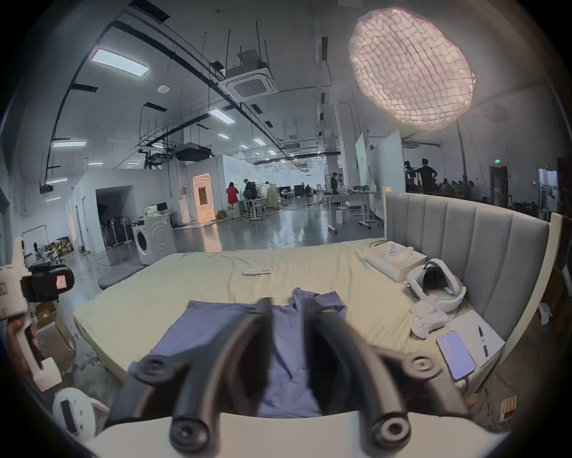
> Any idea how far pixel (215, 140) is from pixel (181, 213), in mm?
It's about 3873 mm.
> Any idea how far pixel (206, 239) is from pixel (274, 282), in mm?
It's about 3970 mm.
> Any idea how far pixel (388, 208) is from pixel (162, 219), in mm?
It's about 3259 mm.
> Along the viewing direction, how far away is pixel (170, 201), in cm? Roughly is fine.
It's about 690 cm away.
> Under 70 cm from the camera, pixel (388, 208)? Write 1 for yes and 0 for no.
0
